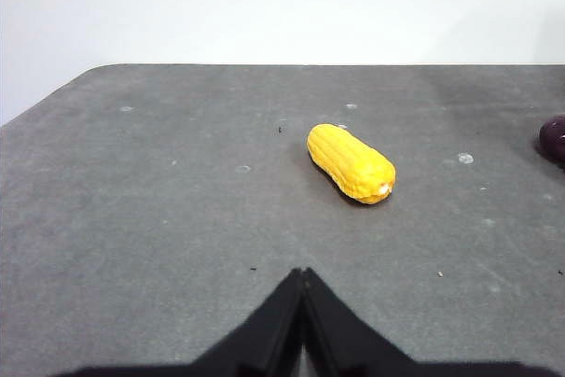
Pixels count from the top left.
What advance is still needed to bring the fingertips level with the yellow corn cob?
Roughly 25 centimetres.
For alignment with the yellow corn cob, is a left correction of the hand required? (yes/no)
No.
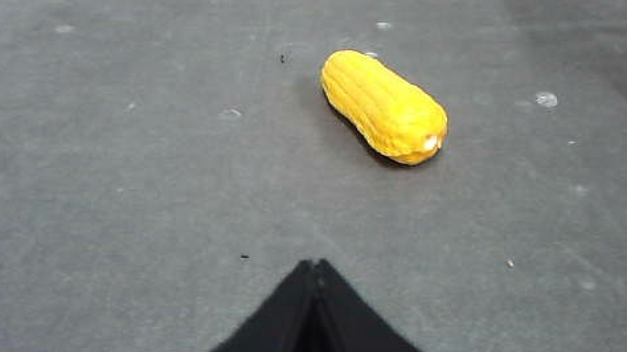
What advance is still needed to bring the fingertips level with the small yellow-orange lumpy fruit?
Roughly 25 centimetres.
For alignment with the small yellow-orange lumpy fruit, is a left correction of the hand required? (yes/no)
No.
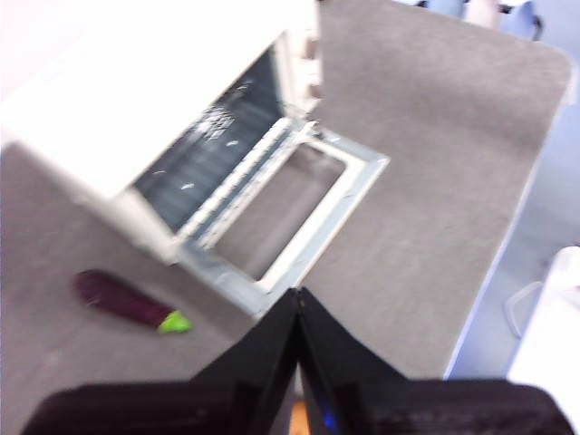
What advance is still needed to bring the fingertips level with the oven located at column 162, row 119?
Roughly 35 centimetres.
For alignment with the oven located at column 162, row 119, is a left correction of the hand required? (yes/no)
Yes.
